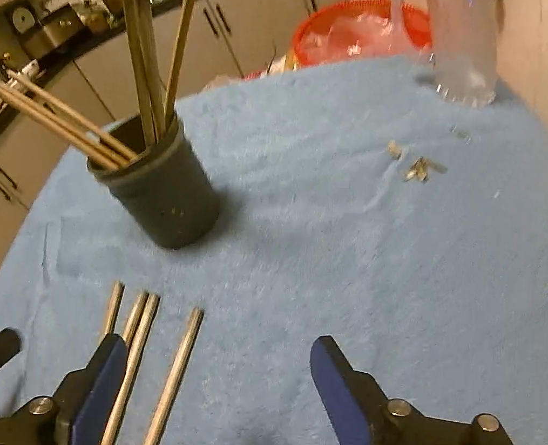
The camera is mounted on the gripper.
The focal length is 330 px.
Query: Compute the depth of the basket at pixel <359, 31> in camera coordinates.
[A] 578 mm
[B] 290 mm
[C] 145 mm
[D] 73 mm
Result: A
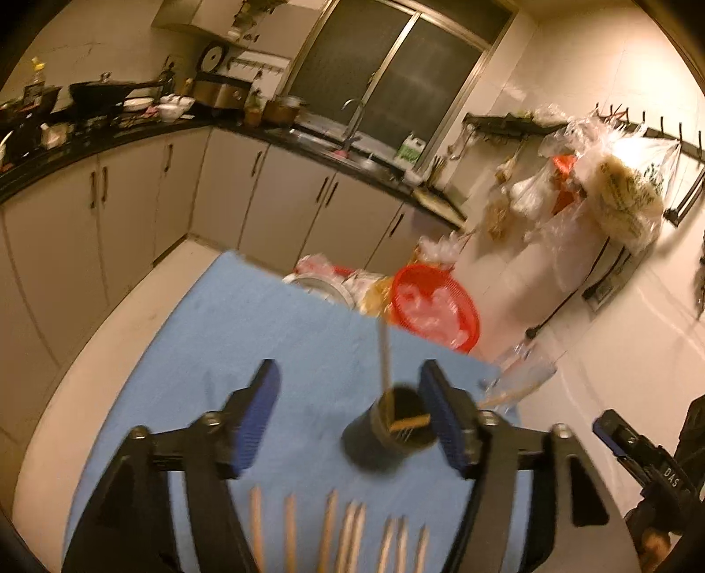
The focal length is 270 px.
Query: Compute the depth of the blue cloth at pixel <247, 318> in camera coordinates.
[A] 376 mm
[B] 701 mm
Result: A
